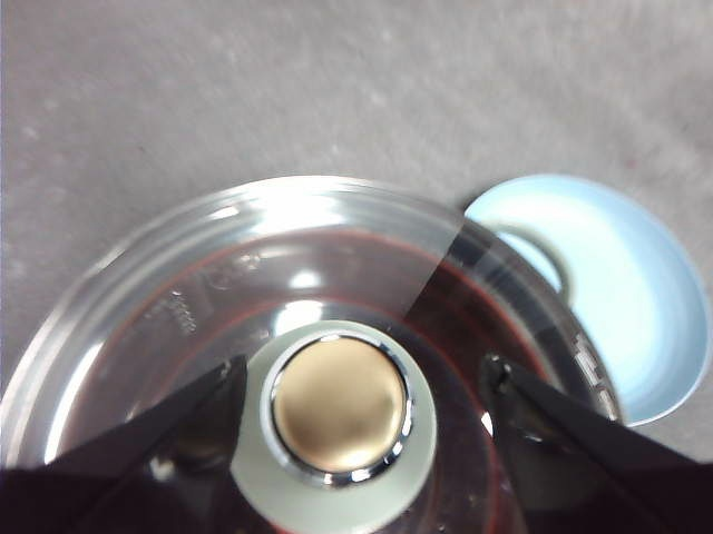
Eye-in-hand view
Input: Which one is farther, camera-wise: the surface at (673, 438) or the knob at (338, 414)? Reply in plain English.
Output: Looks like the surface at (673, 438).
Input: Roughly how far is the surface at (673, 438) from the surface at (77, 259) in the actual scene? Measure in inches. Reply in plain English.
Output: approx 17.6 inches
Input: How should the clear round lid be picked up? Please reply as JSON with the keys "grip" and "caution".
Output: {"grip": "hold it by the knob in the middle and lift straight up", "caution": "set it down gently, as the clear part may be breakable"}
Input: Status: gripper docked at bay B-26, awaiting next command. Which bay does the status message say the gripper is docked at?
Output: B-26
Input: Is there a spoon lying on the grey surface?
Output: No, no spoon there
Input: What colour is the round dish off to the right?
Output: Light blue
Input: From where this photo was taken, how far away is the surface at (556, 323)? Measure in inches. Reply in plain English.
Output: Its depth is about 9.4 inches.
